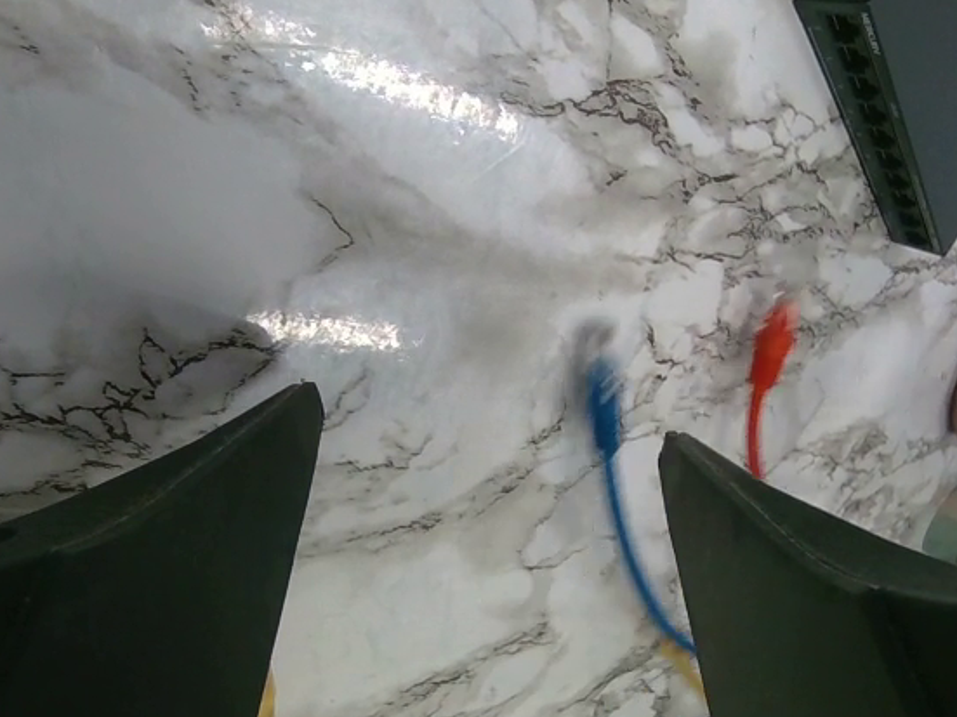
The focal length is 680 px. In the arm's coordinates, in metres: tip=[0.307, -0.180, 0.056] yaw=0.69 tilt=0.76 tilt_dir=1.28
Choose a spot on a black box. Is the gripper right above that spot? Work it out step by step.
Black box: at (935, 32)
Where the gripper would land: (391, 376)
Offset right in the image ≈ 0.196 m
Offset up in the image ≈ 0.078 m
Image right, in the arm's axes = (cos(yaw), sin(yaw)) = (cos(0.69), sin(0.69)) = (0.771, 0.637)
Image up, in the arm's axes = (-sin(yaw), cos(yaw)) = (-0.637, 0.771)
Move = offset right × image right + offset up × image up = 0.196 × (0.771, 0.637) + 0.078 × (-0.637, 0.771) = (0.101, 0.185) m
Goal = tip + move = (0.307, -0.180) + (0.101, 0.185) = (0.408, 0.005) m
Length of the move = √(0.101² + 0.185²) = 0.211 m
Lined up (within 0.02 m)? 0.211 ≥ 0.02, so no
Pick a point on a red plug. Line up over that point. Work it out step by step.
Red plug: at (777, 335)
Where the gripper would land: (391, 376)
Offset right in the image ≈ 0.179 m
Offset up in the image ≈ -0.040 m, after correcting for the viewing angle (in raw pixels, the point is above the landing spot)
Image right, in the arm's axes = (cos(yaw), sin(yaw)) = (cos(0.69), sin(0.69)) = (0.771, 0.637)
Image up, in the arm's axes = (-sin(yaw), cos(yaw)) = (-0.637, 0.771)
Move = offset right × image right + offset up × image up = 0.179 × (0.771, 0.637) + (-0.040) × (-0.637, 0.771) = (0.163, 0.083) m
Goal = tip + move = (0.307, -0.180) + (0.163, 0.083) = (0.470, -0.097) m
Length of the move = √(0.163² + 0.083²) = 0.183 m
Lined up before the move (within 0.02 m)? 0.183 ≥ 0.02, so no
